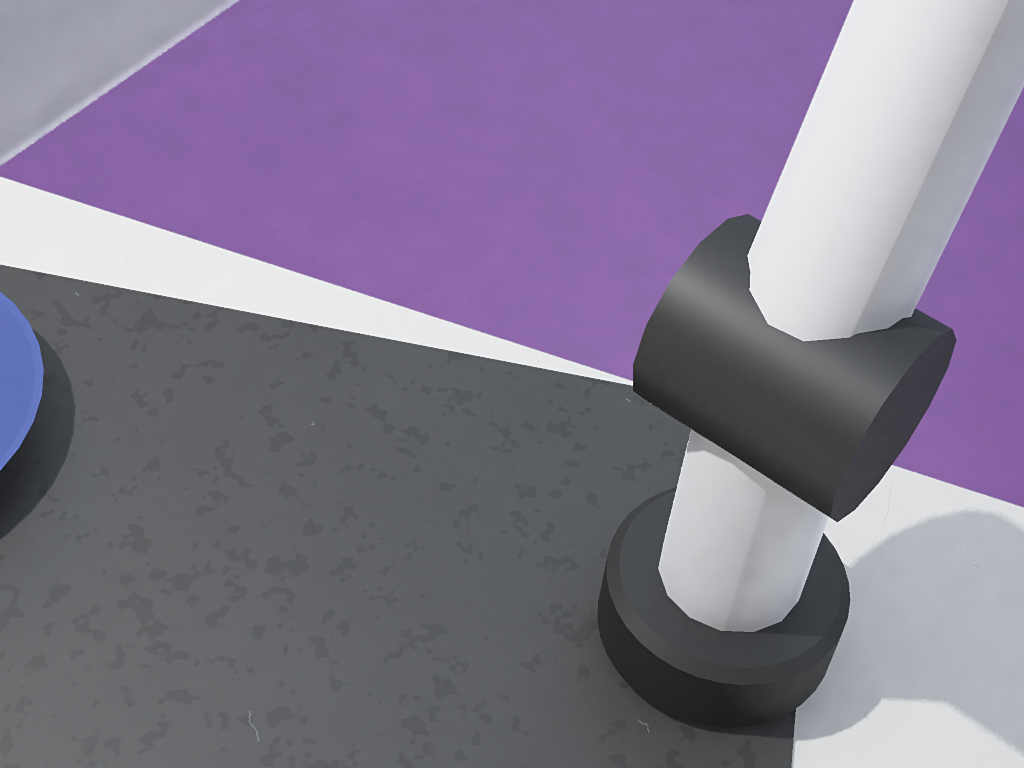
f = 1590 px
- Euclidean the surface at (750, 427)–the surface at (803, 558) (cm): 7.8
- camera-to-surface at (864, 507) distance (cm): 61.4
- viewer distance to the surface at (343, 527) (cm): 58.7
